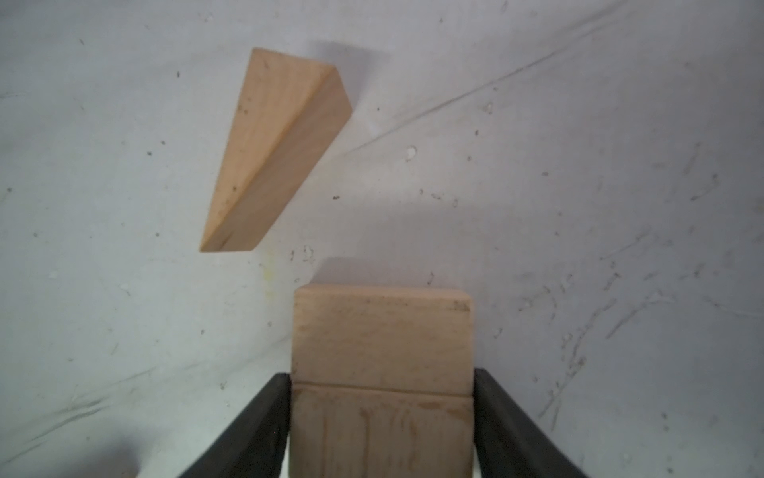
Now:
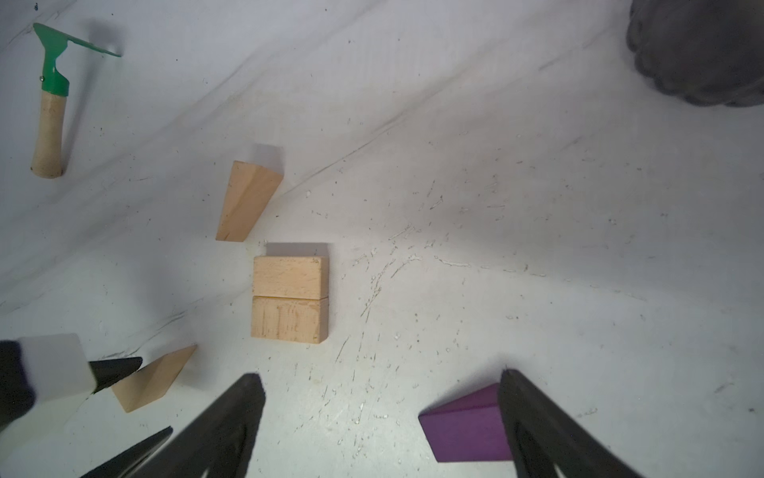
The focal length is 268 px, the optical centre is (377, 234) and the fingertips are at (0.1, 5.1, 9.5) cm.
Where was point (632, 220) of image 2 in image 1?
out of view
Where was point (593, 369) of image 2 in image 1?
out of view
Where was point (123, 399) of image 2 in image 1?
out of view
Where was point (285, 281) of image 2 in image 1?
[381, 352]
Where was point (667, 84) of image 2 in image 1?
out of view
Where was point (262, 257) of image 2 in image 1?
[315, 293]
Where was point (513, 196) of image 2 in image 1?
out of view
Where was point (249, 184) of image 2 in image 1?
[300, 111]
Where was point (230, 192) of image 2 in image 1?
[245, 129]
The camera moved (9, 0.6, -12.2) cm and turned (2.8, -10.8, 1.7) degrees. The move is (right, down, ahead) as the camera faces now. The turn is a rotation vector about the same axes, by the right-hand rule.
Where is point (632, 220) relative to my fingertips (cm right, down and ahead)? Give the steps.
In image 1: out of view, so can't triangulate
Depth by eye ≈ 16.1 cm
Right of the camera = (x − centre x) × depth ÷ focal length = (632 − 377) × 16.1 ÷ 268 = 15.3 cm
Down from the camera = (y − centre y) × depth ÷ focal length = (220 − 234) × 16.1 ÷ 268 = -0.8 cm
Offset = (right, down, depth) − fingertips = (15.3, -0.8, 16.1) − (0.1, 5.1, 9.5) = (15.2, -5.9, 6.6) cm
Between the fingers? no
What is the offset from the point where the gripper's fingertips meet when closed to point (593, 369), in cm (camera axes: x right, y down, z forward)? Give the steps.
In image 1: out of view, so can't triangulate
Depth by eye ≈ 16.0 cm
Right of the camera ≈ 12.9 cm
Down from the camera ≈ 7.5 cm
Offset = (right, down, depth) − fingertips = (12.9, 7.5, 16.0) − (0.1, 5.1, 9.5) = (12.8, 2.4, 6.5) cm
Between the fingers? no
